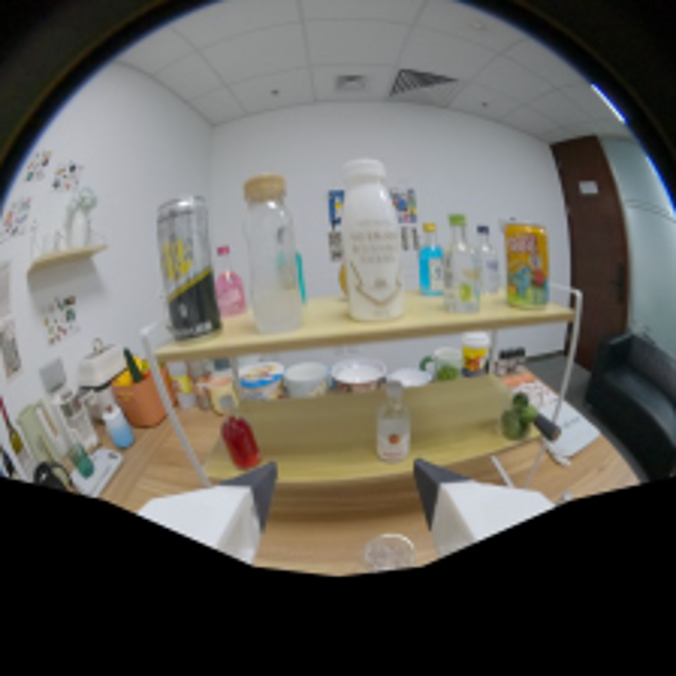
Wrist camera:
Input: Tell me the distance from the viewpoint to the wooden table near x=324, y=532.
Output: 335 mm
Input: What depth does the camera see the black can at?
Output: 209 mm
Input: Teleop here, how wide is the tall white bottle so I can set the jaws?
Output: 50 mm
